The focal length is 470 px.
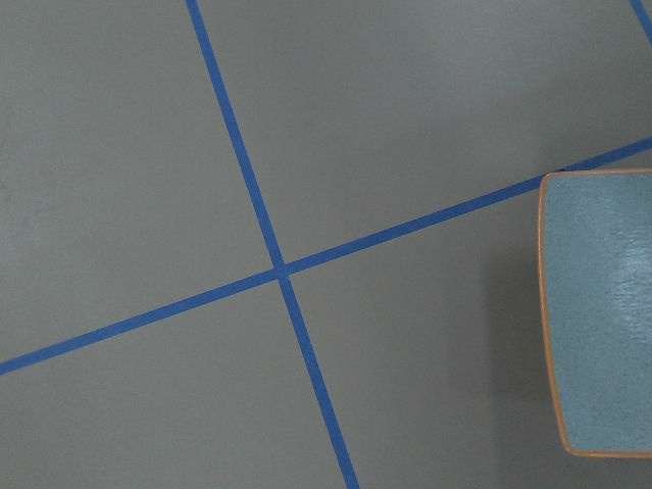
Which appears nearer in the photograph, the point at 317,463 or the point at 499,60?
the point at 317,463

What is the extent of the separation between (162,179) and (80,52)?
6.01 inches

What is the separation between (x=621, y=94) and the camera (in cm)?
43.7

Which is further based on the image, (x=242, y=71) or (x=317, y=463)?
(x=242, y=71)

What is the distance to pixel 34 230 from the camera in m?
0.427

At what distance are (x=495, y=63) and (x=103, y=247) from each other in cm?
39.7

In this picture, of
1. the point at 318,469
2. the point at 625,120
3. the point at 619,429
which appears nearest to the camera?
the point at 619,429

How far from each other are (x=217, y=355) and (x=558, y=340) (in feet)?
0.895

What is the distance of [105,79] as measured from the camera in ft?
1.470

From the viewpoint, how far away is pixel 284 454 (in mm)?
394

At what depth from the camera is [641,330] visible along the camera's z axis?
1.177 ft

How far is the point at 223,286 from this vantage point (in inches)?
16.38

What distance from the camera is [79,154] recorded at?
1.434 ft

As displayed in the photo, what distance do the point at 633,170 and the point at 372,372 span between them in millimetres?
259

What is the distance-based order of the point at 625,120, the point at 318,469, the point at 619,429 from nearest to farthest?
the point at 619,429
the point at 318,469
the point at 625,120

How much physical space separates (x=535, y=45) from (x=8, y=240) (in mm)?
517

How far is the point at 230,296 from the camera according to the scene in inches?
16.32

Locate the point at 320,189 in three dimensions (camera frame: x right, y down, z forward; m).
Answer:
(-0.005, -0.050, 0.429)

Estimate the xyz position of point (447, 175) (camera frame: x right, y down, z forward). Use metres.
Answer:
(0.110, -0.063, 0.429)

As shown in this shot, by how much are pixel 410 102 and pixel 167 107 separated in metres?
0.226

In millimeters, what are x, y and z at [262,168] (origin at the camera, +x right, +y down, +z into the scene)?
(-58, -69, 432)

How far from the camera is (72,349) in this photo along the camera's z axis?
0.409 metres

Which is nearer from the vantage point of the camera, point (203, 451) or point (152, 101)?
point (203, 451)
